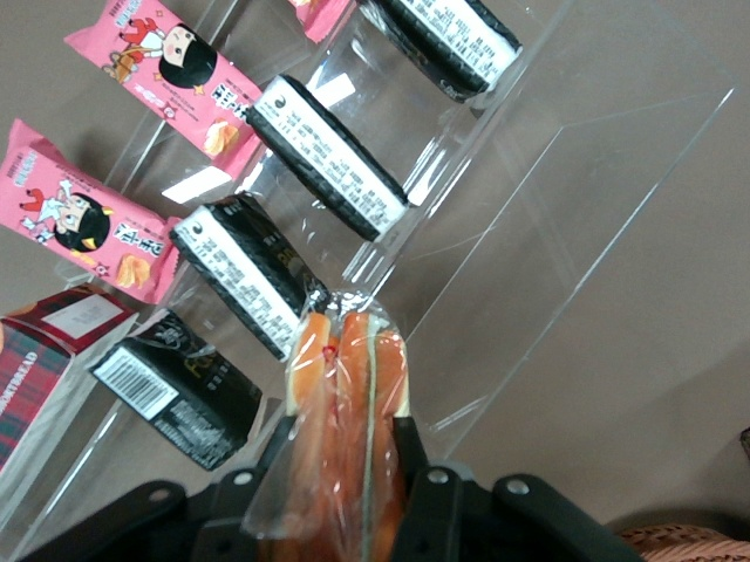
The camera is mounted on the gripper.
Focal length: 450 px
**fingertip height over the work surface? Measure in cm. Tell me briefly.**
The tips are 19.3 centimetres up.

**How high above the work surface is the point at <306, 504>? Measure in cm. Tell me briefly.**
It's 23.1 centimetres up.

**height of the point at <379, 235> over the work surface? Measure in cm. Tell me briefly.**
It's 14.0 centimetres up.

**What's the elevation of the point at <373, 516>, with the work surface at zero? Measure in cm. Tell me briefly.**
It's 23.1 centimetres up.

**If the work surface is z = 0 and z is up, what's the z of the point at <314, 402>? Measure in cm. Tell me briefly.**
It's 19.5 centimetres up.

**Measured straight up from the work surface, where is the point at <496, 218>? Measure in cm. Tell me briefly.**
It's 0.0 centimetres up.

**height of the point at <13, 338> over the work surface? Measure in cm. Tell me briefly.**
It's 11.1 centimetres up.

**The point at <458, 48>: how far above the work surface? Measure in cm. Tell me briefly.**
It's 14.1 centimetres up.

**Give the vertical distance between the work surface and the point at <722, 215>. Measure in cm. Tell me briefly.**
Its height is 0.0 centimetres.

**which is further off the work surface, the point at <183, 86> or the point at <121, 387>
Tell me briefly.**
The point at <121, 387> is higher.

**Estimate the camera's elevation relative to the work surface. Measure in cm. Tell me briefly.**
It's 33.4 centimetres up.

